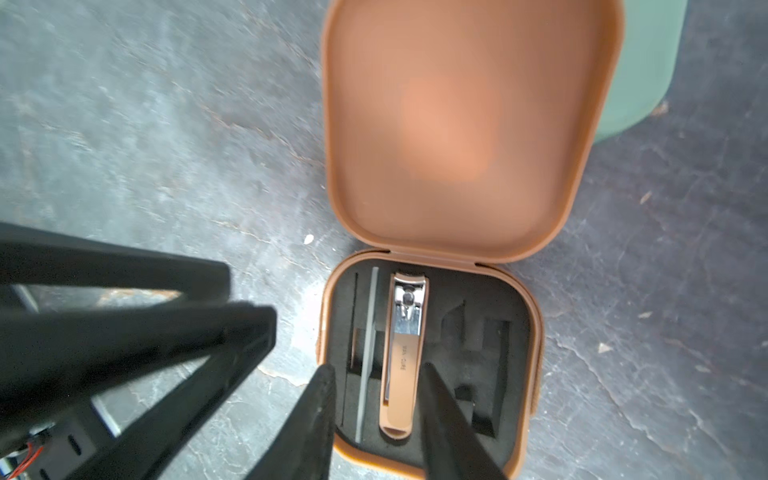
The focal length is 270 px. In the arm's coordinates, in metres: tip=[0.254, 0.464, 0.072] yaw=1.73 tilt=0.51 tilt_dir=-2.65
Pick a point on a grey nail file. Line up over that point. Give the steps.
Grey nail file: pixel (374, 272)
Going straight down, the gripper lands at: (393, 342)
Gap right in the picture ≈ -0.010 m
Gap up in the picture ≈ 0.032 m
Picture right, in the arm's axes = (cos(yaw), sin(yaw)) = (cos(1.73), sin(1.73)) = (-0.159, 0.987)
Picture up, in the arm's axes = (-sin(yaw), cos(yaw)) = (-0.987, -0.159)
Move = gap right · picture right + gap up · picture up = -0.010 · (-0.159, 0.987) + 0.032 · (-0.987, -0.159) = (-0.030, -0.015) m
Goal = tip + move = (0.254, 0.464) + (-0.030, -0.015) = (0.224, 0.449) m
Distance to move = √((-0.030)² + (-0.015)²) = 0.034 m
Lined up already (within 0.02 m)? 0.034 ≥ 0.02, so no
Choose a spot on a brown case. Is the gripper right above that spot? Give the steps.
Brown case: pixel (465, 91)
Going straight down, the gripper lands at: (393, 342)
Gap right in the picture ≈ 0.033 m
Gap up in the picture ≈ 0.109 m
Picture right, in the arm's axes = (cos(yaw), sin(yaw)) = (cos(1.73), sin(1.73)) = (-0.159, 0.987)
Picture up, in the arm's axes = (-sin(yaw), cos(yaw)) = (-0.987, -0.159)
Move = gap right · picture right + gap up · picture up = 0.033 · (-0.159, 0.987) + 0.109 · (-0.987, -0.159) = (-0.113, 0.015) m
Goal = tip + move = (0.254, 0.464) + (-0.113, 0.015) = (0.141, 0.479) m
Distance to move = √((-0.113)² + 0.015²) = 0.114 m
Lined up (within 0.02 m)? 0.114 ≥ 0.02, so no
